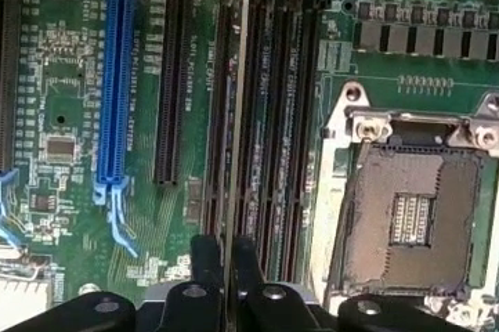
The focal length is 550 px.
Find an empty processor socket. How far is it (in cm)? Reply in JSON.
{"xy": [419, 208], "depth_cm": 20.8}
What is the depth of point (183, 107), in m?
0.199
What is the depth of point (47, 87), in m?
0.198
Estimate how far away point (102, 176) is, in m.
0.191
